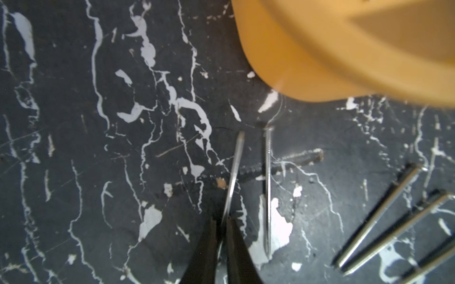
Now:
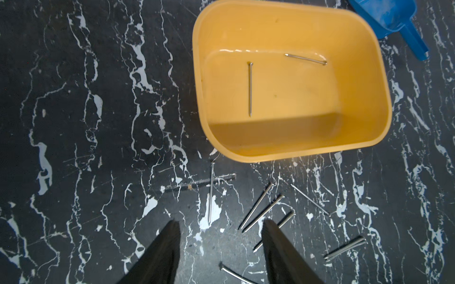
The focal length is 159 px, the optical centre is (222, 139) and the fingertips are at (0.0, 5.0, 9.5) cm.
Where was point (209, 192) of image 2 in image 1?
[263, 192]
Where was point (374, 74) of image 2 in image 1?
out of view
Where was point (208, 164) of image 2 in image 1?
[257, 133]
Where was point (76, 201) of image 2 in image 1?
[28, 215]
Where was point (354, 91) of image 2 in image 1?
out of view
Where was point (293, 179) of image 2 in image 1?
out of view
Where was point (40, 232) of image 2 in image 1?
out of view
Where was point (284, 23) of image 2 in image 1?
out of view
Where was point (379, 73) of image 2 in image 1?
out of view
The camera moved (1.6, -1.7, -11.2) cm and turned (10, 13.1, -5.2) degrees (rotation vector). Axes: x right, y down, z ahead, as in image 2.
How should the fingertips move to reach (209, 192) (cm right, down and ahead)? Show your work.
In image 1: (263, 192)
Lens distortion: small
With the camera's turn undone = (263, 192) rotated by (-10, -13.1, 5.2) degrees = (221, 225)
Shift in y = 225 - 192 = 33 px
Pixels from centre = 225 - 139 = 86 px
Depth = (focal length * move down - pixels from centre * move ahead) / shift = (159 * (-1.7) - 86 * (-11.2)) / 33 = (-270.3 - (-963.2)) / 33 = 692.9 / 33 = 21.0 cm
Right of the camera: about -1.8 cm
Down from the camera: about 6.6 cm
Offset = (right, down, depth) - fingertips = (-1.8, 6.6, 21.0) - (0.0, 5.0, 9.5) = (-1.8, 1.6, 11.5) cm
Would the fingertips close on that exact spot? no
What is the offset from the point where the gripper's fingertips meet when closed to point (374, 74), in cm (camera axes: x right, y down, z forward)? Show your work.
In image 1: out of view, so can't triangulate
Depth: about 20.7 cm
Right of the camera: about 19.9 cm
Down from the camera: about -7.9 cm
Offset = (right, down, depth) - fingertips = (19.9, -7.9, 20.7) - (0.0, 5.0, 9.5) = (19.9, -12.9, 11.2) cm
Would the fingertips close on that exact spot? no
